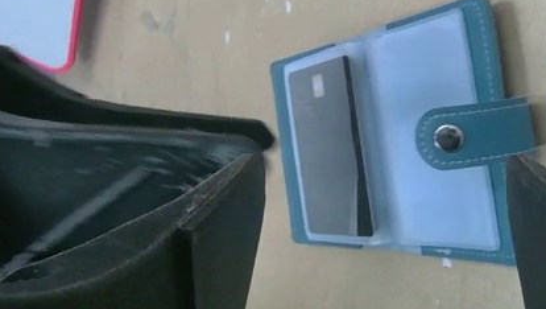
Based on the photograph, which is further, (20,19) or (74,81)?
(74,81)

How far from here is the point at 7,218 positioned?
7.71 inches

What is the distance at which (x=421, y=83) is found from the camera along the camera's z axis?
233 millimetres

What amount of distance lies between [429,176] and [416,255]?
0.046 m

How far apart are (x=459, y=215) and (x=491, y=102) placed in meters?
0.050

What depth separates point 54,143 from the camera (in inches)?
7.57

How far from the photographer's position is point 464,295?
9.49 inches

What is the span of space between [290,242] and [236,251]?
0.735ft

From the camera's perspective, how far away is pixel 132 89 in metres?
0.529

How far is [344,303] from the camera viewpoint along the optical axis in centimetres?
31.5

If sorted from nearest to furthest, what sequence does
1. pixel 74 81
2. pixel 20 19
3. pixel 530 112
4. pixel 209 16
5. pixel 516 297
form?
pixel 530 112
pixel 516 297
pixel 209 16
pixel 20 19
pixel 74 81

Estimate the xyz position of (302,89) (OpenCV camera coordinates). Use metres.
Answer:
(0.016, -0.034, 0.299)

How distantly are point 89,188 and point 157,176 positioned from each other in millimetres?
20

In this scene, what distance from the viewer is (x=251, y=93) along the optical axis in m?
0.366

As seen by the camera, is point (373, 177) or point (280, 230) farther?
point (280, 230)

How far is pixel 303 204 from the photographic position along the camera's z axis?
0.316m

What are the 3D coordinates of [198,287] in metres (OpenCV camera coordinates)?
(-0.012, 0.023, 0.107)

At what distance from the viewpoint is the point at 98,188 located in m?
0.194

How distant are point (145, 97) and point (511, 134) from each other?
37.5 centimetres

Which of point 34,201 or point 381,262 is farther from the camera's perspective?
point 381,262

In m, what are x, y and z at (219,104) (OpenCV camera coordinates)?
(-0.034, -0.034, 0.403)

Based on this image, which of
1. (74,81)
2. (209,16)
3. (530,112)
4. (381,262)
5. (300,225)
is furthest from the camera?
(74,81)
